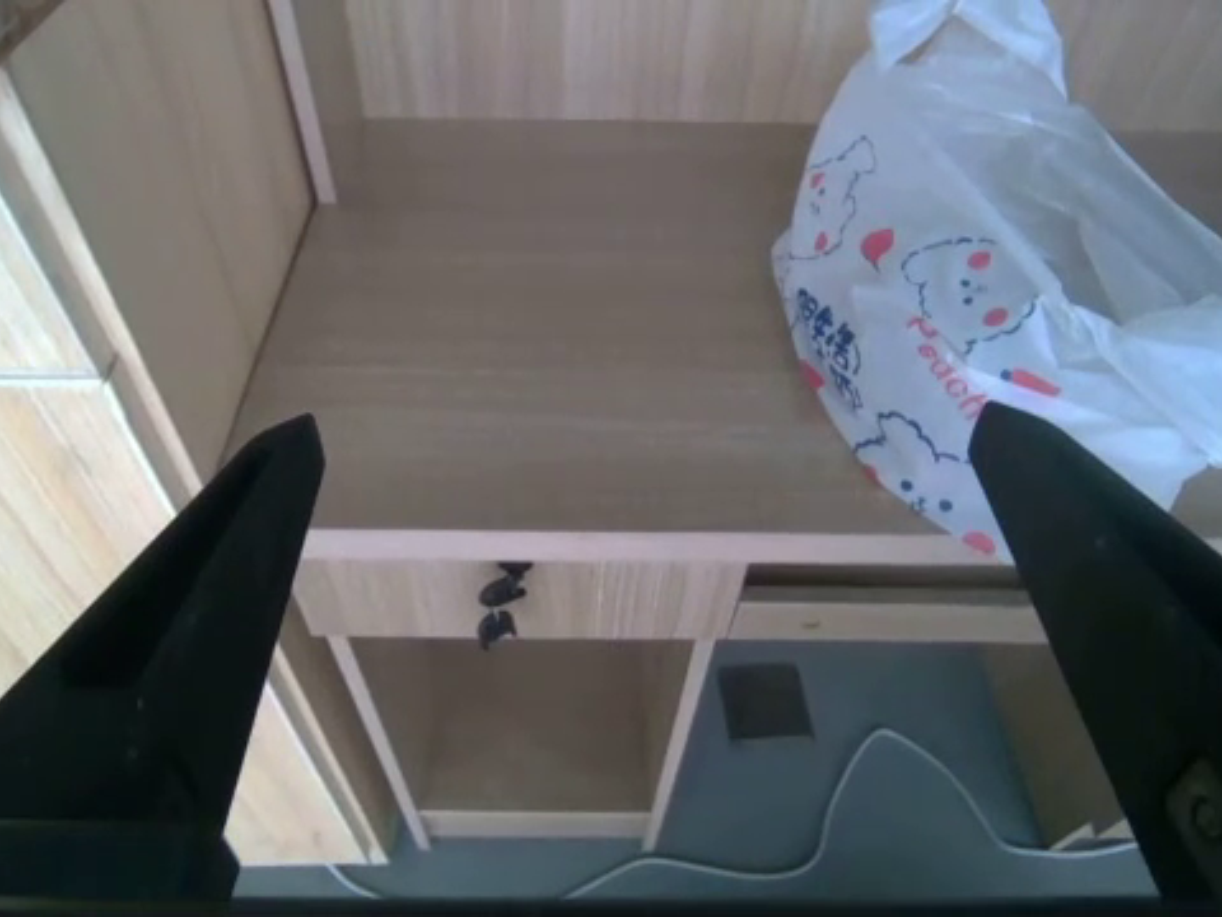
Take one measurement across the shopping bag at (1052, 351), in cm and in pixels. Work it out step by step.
Real size ≈ 31.0 cm
Edges: (835, 96), (1175, 495)
Size in pixels = √((1175 − 835)² + (495 − 96)²) = 524 px
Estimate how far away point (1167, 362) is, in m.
0.358
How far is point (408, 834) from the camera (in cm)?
100.9
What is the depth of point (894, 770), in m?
1.060
